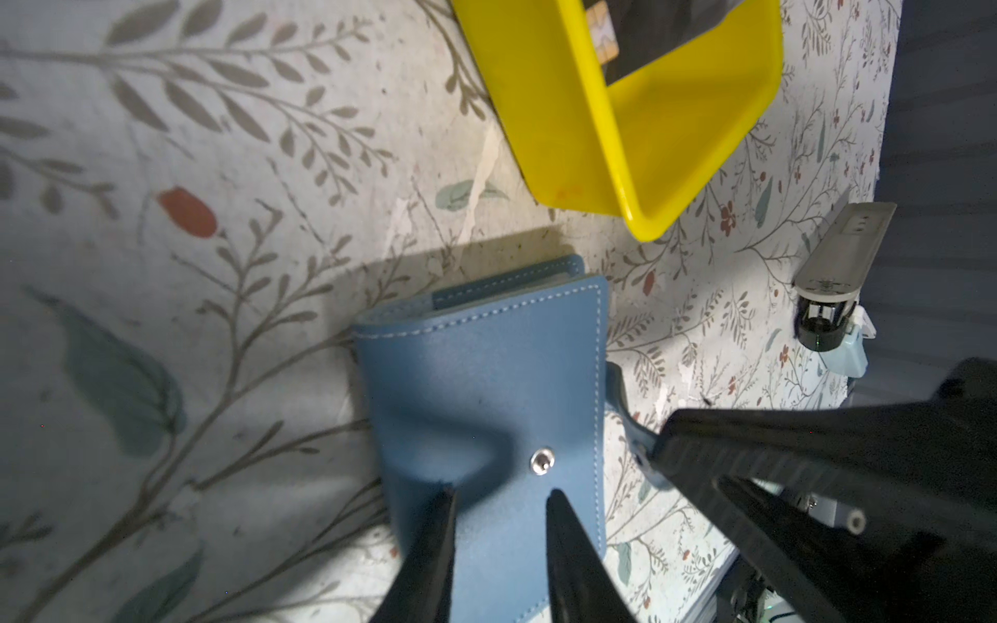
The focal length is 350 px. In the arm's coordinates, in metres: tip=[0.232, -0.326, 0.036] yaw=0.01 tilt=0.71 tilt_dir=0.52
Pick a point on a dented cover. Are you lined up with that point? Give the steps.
Dented cover: pixel (486, 378)
Going straight down, the gripper lands at: (492, 505)
Error right in the picture ~ -0.004 m
Error up in the picture ~ 0.036 m
Picture right, in the arm's axes = (cos(yaw), sin(yaw)) = (cos(0.01), sin(0.01)) = (1.000, 0.010)
Picture up, in the arm's axes = (-sin(yaw), cos(yaw)) = (-0.010, 1.000)
Move = error right * picture right + error up * picture up = -0.004 * (1.000, 0.010) + 0.036 * (-0.010, 1.000) = (-0.004, 0.036) m
Target = tip + move = (0.232, -0.326) + (-0.004, 0.036) = (0.228, -0.290) m
Distance to move = sqrt((-0.004)**2 + 0.036**2) = 0.036 m
Lined up (within 0.02 m)? 0.036 >= 0.02, so no
